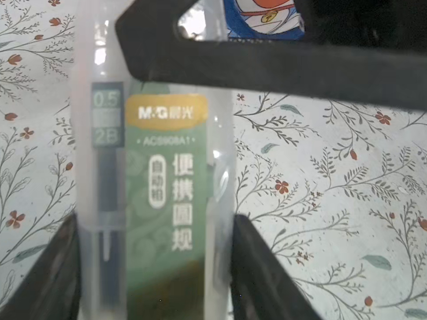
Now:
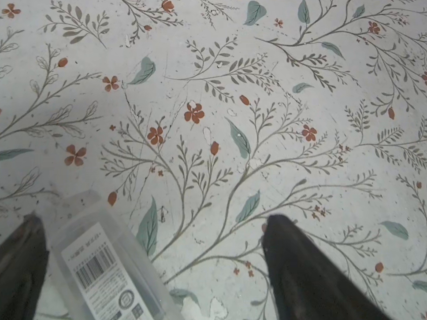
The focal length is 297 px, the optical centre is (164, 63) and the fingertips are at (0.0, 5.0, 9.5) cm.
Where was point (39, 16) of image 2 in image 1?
[48, 132]
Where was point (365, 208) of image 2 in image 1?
[345, 246]
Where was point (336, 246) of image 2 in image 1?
[323, 287]
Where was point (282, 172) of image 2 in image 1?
[263, 226]
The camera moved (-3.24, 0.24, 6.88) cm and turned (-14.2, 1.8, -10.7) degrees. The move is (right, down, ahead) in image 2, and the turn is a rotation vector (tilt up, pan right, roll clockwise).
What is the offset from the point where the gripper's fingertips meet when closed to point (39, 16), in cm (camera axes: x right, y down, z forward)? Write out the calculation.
Same point in image 1: (48, 132)
Lens distortion: small, but non-square pixels can throw off triangulation
Depth ≈ 23.1 cm
Right of the camera ≈ -9.7 cm
Down from the camera ≈ -3.4 cm
From the fingertips = (right, down, depth) − fingertips = (-9.7, -3.4, 23.1) − (0.0, 5.0, 9.5) = (-9.7, -8.4, 13.6) cm
Would closing now pinch that exact spot? no
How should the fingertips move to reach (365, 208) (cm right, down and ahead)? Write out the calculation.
Same point in image 1: (345, 246)
Lens distortion: small
Corrected for the turn = (345, 246) rotated by (14.2, -1.8, 10.7) degrees = (287, 179)
Shift in x = 287 − 365 = -78 px
Pixels from centre = 287 − 164 = 123 px
Depth = (focal length × move right − pixels from centre × move ahead) ÷ shift = (297 × (-3.24) − 123 × 6.88) ÷ (-78) = (-962.28 − 846.24) ÷ (-78) = -1808.52 ÷ (-78) = 23.2 cm
Right of the camera ≈ 15.8 cm
Down from the camera ≈ 10.7 cm
From the fingertips = (right, down, depth) − fingertips = (15.8, 10.7, 23.2) − (0.0, 5.0, 9.5) = (15.8, 5.7, 13.7) cm
Would closing now pinch that exact spot? no
